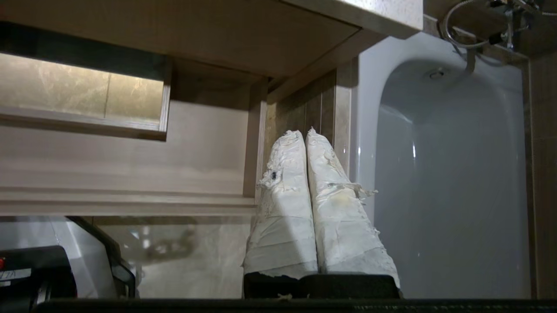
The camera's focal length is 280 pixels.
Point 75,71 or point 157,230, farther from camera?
It would be point 157,230.

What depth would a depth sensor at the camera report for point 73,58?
The camera is 633 mm from point 73,58.

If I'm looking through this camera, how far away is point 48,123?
I'd estimate 606 mm.

